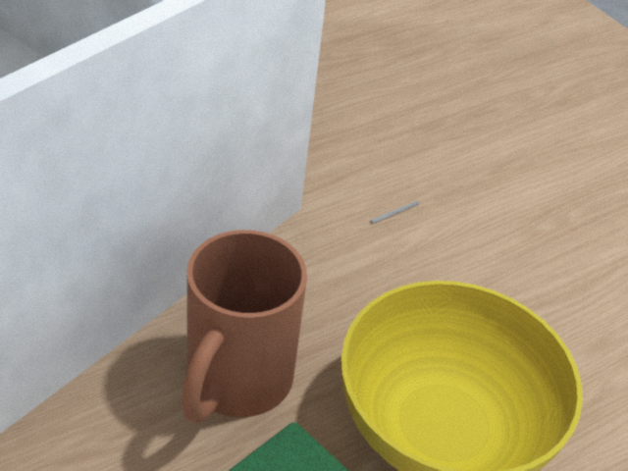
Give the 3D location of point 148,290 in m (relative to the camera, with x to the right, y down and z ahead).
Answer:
(-0.105, 0.035, 0.594)

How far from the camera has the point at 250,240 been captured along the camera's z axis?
21.82 inches

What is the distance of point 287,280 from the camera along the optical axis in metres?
0.56

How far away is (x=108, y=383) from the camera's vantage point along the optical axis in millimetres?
578

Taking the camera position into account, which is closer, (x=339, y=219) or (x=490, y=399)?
(x=490, y=399)

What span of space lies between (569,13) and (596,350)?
0.45 metres

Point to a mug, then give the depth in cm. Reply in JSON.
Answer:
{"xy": [237, 339], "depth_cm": 51.7}

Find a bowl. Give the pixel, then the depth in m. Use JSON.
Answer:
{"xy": [459, 380], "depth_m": 0.599}

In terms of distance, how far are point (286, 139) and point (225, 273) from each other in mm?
115

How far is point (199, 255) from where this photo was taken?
21.16 inches

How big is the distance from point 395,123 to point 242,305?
0.887 feet

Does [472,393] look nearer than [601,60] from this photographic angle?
Yes

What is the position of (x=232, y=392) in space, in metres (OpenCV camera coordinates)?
(-0.048, 0.092, 0.551)

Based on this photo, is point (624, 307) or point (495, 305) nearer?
point (495, 305)

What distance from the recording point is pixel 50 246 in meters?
0.49

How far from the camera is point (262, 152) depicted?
61.8 cm

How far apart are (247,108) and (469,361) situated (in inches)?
8.41

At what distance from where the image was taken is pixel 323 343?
2.021ft

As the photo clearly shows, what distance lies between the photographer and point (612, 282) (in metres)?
0.68
